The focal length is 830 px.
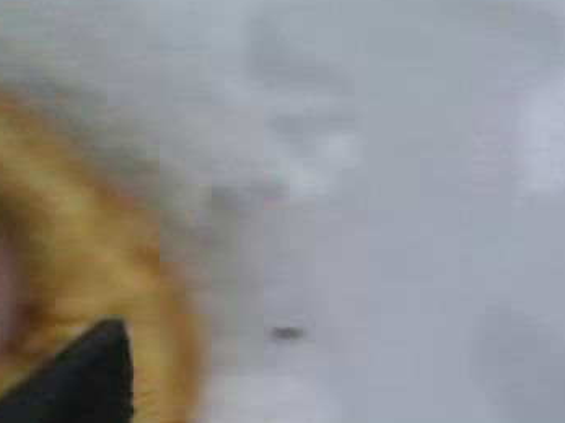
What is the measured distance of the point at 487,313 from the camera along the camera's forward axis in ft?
0.844

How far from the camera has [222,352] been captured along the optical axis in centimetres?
27.5

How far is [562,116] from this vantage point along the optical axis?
247 millimetres

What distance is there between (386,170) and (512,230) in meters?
0.043

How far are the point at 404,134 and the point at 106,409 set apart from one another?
0.163 m

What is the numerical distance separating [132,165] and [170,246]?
0.094 ft

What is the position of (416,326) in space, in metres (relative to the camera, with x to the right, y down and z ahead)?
(0.042, 0.036, 0.262)

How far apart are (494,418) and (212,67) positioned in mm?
142

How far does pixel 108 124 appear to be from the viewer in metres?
0.275

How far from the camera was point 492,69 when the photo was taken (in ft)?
0.818

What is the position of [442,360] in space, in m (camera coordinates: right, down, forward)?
(0.050, 0.047, 0.261)

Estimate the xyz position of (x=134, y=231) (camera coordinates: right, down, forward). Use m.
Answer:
(-0.046, 0.006, 0.272)

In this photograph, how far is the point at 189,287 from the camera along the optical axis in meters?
0.275

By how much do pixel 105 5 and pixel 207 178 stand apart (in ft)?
0.210

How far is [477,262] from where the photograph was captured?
0.840 feet

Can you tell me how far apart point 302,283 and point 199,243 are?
0.036 metres

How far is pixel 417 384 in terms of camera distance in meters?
0.264

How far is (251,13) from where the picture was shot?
263mm
